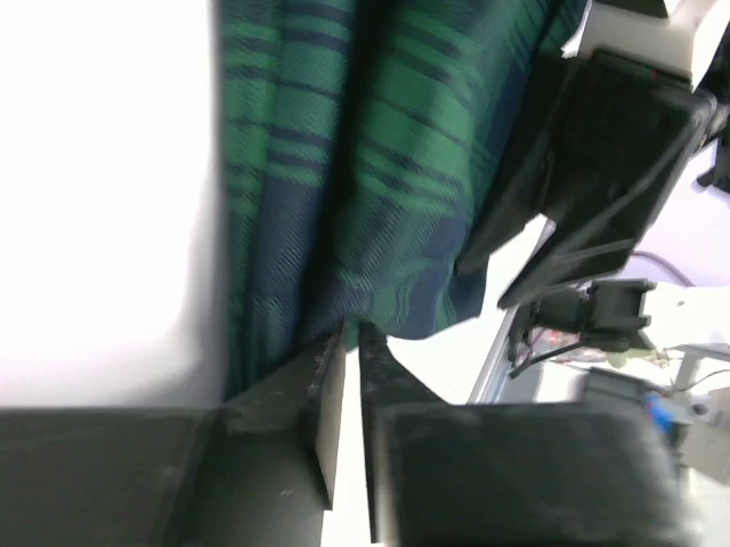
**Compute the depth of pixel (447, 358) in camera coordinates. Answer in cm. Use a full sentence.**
Looking through the camera, pixel (447, 358) is about 31.4 cm away.

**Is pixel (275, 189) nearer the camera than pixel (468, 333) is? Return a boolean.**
True

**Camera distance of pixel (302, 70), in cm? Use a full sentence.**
The estimated depth of pixel (302, 70) from the camera is 11.0 cm.

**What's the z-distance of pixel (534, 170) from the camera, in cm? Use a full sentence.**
Relative to the camera, pixel (534, 170) sits at a depth of 20.9 cm.

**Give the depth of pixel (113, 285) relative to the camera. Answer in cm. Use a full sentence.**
Pixel (113, 285) is at a depth of 8.8 cm.

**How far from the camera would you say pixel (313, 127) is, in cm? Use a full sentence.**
Along the camera's viewing axis, pixel (313, 127) is 11.5 cm out.

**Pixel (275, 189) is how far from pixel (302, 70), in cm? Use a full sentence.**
Measured in 3D, the distance from pixel (302, 70) to pixel (275, 189) is 3.0 cm.

